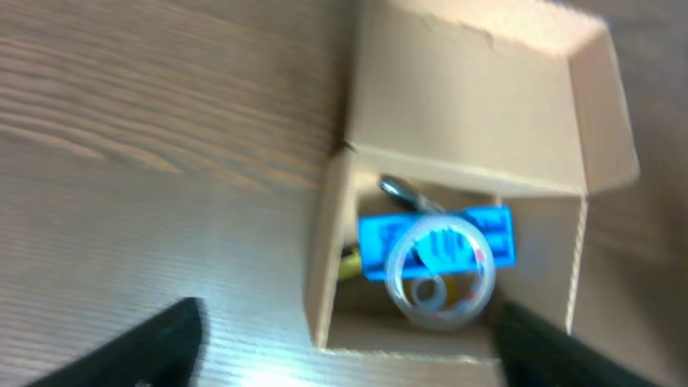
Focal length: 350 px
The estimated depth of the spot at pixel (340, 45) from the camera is 328 mm.
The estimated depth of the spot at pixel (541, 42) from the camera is 293 mm.
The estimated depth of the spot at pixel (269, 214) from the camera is 313 mm.
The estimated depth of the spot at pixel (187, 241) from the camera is 299 mm.
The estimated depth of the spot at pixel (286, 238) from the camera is 316 mm.
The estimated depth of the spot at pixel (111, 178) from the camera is 287 mm.
